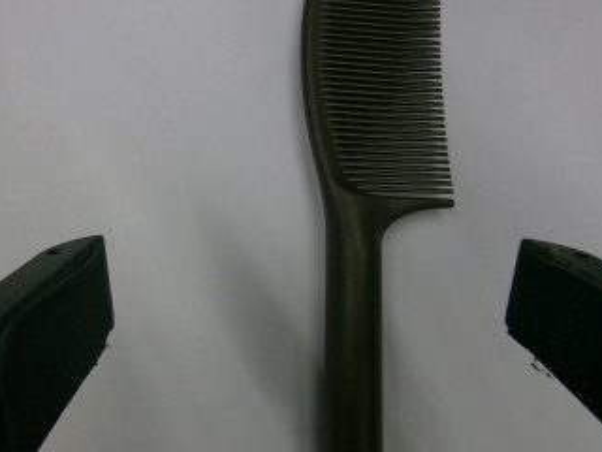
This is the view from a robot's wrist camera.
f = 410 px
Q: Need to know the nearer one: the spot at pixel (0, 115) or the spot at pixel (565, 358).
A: The spot at pixel (565, 358).
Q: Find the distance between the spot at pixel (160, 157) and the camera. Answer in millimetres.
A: 144 mm.
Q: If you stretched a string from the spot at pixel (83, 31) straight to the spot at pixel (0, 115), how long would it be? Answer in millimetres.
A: 43 mm.
